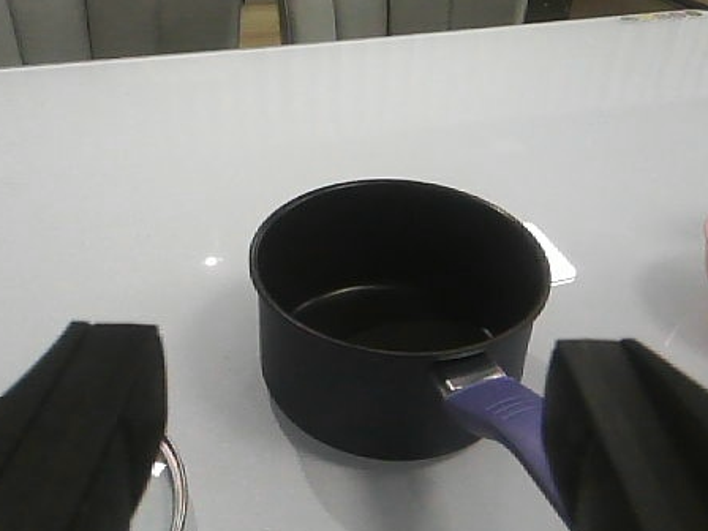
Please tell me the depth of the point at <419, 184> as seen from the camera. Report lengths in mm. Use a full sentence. The z-distance from the camera to the point at <419, 184> is 503 millimeters.
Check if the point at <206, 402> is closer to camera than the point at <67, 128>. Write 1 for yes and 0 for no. 1
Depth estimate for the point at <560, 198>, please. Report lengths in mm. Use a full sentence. The distance from the camera to the point at <560, 198> is 673 millimeters.
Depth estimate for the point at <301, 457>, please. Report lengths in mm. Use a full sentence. From the look of it, the point at <301, 457> is 436 millimeters from the camera.
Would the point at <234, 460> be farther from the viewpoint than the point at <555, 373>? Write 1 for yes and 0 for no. 1
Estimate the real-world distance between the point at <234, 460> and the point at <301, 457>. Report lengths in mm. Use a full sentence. The point at <301, 457> lies at a distance from the point at <234, 460> of about 36 millimeters.
